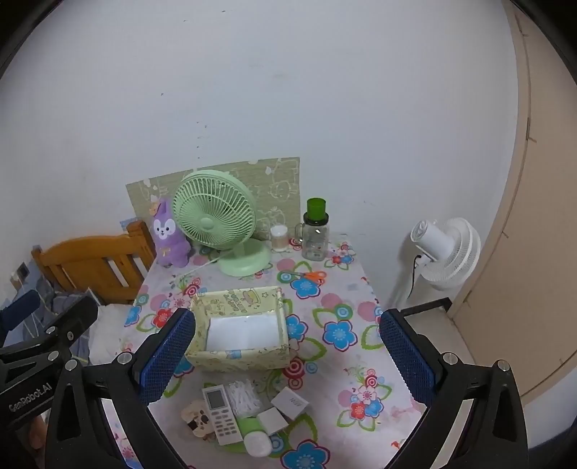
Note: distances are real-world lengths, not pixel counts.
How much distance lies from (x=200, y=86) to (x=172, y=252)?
1.690ft

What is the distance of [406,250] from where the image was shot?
2.939 ft

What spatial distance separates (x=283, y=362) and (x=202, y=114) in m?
0.654

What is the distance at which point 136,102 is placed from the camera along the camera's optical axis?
0.442 m

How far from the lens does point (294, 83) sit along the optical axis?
49.1cm

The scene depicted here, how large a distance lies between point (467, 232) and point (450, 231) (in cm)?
7.6

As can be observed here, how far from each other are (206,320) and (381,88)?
80.7 centimetres

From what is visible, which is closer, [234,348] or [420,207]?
[234,348]

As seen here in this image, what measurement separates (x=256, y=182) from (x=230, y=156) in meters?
0.117

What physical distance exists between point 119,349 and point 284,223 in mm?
659

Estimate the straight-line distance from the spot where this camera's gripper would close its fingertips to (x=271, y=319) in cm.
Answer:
40.0

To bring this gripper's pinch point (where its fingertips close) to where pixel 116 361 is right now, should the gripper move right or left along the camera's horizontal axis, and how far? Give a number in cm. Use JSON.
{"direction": "left", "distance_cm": 6.5}

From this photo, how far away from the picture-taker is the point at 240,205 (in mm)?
468

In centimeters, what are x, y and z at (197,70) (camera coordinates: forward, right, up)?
(42.8, -24.6, 48.7)

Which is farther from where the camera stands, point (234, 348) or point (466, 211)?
point (466, 211)

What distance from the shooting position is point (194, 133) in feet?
1.790

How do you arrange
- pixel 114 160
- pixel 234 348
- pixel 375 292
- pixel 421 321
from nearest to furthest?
pixel 234 348, pixel 114 160, pixel 375 292, pixel 421 321

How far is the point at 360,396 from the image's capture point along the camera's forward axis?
34.6cm

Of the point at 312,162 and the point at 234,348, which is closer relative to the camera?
the point at 234,348

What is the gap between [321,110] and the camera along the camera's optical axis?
54.5cm

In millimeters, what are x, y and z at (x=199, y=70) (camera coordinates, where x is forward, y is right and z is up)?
(431, -240, 484)

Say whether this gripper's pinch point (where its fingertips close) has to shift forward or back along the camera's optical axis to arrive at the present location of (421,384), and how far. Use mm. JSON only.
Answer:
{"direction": "back", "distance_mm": 74}

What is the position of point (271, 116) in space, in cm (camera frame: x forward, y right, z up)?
(54.7, -4.4, 36.7)

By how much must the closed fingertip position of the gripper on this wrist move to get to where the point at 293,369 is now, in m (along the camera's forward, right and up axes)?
(0.281, 0.012, -0.216)

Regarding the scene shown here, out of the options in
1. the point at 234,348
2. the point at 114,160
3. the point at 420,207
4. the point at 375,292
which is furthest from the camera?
the point at 375,292

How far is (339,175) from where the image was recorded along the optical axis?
67.4 centimetres

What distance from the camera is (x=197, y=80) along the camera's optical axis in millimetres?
448
